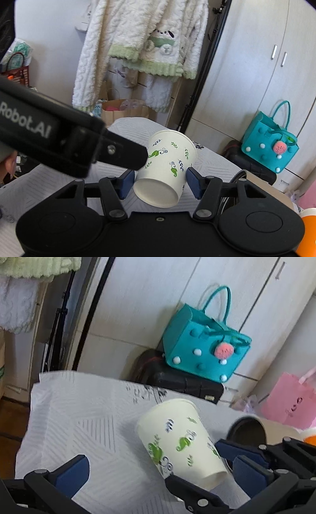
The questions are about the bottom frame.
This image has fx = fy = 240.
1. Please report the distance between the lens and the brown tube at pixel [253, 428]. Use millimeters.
Roughly 259 millimeters.
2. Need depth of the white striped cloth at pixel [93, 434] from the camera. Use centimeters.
Maybe 22.4 centimeters.
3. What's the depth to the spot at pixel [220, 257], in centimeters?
About 79.8 centimeters.
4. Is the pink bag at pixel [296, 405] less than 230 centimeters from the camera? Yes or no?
Yes
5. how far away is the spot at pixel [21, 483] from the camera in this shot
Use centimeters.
Estimated at 8.1 centimeters.
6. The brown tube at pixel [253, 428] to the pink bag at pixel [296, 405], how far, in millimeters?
Looks like 864 millimeters.
